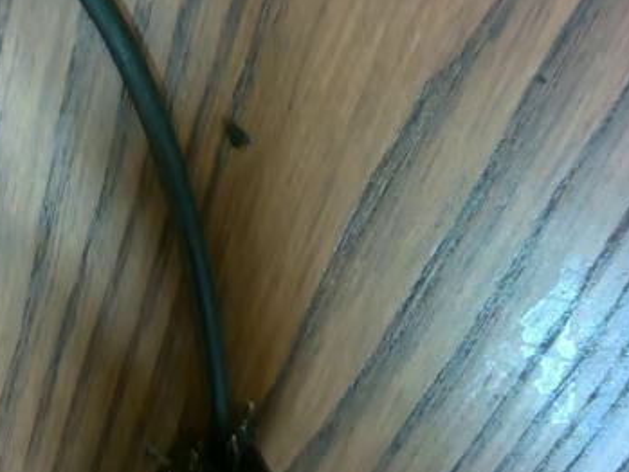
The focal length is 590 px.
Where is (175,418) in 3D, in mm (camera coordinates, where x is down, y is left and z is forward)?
(29, 22, 90)

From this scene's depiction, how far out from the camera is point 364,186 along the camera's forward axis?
8.1cm

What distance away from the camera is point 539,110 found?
0.08 meters

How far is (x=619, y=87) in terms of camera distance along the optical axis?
0.08m

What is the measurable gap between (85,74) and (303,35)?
1.15 inches

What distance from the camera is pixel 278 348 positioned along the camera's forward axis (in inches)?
3.44

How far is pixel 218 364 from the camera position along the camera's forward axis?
0.09 m

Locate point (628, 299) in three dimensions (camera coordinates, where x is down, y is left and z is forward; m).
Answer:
(0.009, -0.043, 0.088)

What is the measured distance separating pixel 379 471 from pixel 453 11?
0.07 metres

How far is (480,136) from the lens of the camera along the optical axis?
80 mm

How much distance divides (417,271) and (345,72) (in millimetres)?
29

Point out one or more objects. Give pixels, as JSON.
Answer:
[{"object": "thin black cord", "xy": [170, 172]}]

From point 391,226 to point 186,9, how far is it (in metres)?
0.04

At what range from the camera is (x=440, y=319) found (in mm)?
87

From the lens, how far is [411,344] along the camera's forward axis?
0.290 ft
